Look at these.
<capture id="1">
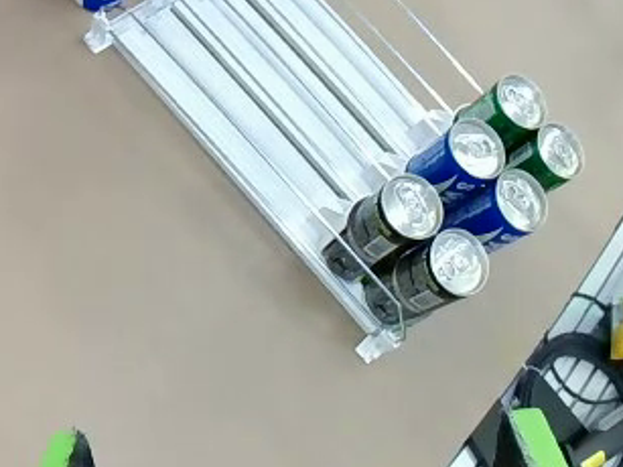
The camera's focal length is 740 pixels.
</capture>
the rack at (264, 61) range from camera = 677 millimetres
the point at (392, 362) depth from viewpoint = 637 millimetres
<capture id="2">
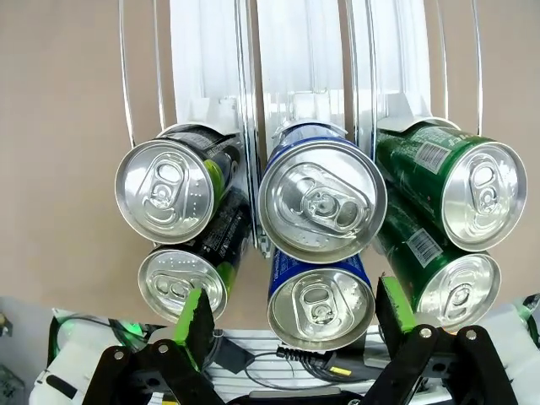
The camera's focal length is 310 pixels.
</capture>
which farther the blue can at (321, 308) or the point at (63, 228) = the point at (63, 228)
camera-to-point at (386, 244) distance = 197 millimetres
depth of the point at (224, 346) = 522 millimetres
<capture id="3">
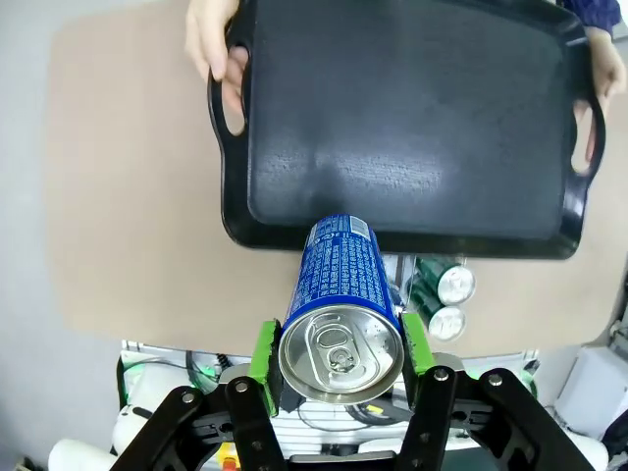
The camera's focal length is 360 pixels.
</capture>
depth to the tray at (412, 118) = 321 millimetres
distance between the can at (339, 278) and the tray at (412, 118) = 234 millimetres
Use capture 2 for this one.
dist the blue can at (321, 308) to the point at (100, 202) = 252 millimetres
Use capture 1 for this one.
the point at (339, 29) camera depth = 726 millimetres
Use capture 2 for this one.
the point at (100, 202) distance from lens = 282 millimetres
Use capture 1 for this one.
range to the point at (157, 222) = 592 millimetres
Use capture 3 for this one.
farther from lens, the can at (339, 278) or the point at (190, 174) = the point at (190, 174)
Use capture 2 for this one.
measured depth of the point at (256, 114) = 238 millimetres
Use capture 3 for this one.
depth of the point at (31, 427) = 1863 millimetres
